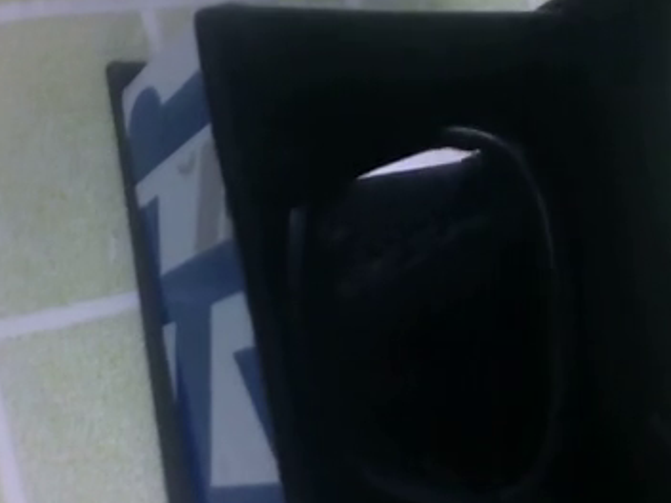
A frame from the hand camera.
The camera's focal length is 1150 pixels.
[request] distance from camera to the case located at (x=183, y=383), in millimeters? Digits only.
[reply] 178
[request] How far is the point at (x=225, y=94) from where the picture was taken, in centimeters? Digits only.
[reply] 15.9
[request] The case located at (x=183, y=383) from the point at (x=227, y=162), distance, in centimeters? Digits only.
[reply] 4.0
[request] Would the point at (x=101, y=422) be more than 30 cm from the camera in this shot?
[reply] nope
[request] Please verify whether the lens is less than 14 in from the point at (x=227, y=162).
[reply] yep
